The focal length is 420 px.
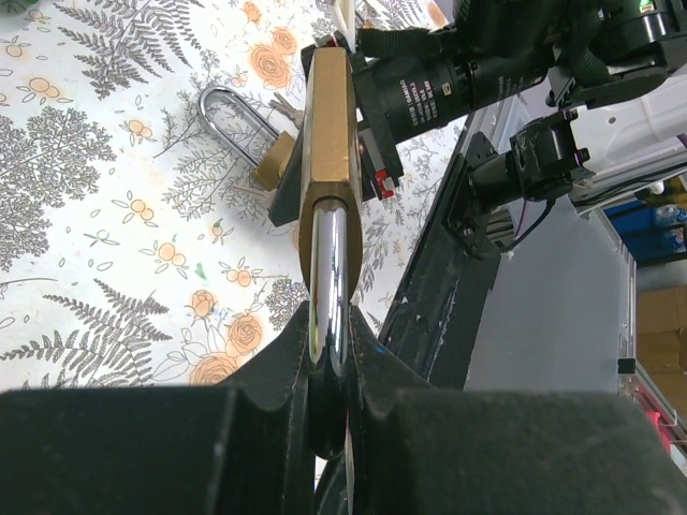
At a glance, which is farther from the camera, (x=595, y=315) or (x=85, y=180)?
(x=595, y=315)

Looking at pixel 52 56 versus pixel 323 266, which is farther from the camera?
pixel 52 56

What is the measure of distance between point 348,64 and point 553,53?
20.3 cm

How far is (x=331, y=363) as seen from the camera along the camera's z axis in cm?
9.1

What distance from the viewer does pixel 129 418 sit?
3.2 centimetres

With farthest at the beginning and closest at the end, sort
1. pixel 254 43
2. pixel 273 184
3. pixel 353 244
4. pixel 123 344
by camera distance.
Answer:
pixel 254 43
pixel 273 184
pixel 123 344
pixel 353 244

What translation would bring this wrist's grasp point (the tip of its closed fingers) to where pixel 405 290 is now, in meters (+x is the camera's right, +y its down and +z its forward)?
(0.075, 0.012, 0.293)

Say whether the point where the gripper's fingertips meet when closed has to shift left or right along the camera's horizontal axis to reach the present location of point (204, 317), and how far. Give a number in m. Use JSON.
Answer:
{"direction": "left", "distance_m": 0.092}

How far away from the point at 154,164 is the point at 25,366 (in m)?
0.153

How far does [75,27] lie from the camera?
0.956 ft

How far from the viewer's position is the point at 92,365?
0.251 metres

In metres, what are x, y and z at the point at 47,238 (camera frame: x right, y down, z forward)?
(-0.174, -0.014, 0.252)

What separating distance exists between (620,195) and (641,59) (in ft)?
2.039

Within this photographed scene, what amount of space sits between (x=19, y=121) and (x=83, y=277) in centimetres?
10.4

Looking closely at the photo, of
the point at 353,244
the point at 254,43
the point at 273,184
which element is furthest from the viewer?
the point at 254,43

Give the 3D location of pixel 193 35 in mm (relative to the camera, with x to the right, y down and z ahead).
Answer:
(-119, -190, 351)

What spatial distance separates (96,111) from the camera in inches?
11.28

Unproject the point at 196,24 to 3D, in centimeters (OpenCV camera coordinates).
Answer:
(-11.8, -20.2, 35.6)

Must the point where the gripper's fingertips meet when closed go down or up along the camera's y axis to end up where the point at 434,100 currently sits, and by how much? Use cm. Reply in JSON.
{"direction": "up", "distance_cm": 11.7}

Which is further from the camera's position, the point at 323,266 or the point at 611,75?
the point at 611,75

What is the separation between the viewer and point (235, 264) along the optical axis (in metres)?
0.325

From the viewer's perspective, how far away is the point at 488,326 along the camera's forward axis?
52.1 cm

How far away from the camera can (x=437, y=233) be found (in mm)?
499

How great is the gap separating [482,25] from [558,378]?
54.5cm

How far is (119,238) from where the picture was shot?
0.909 feet

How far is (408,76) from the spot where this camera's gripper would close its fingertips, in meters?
0.171

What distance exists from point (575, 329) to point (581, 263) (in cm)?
14.2
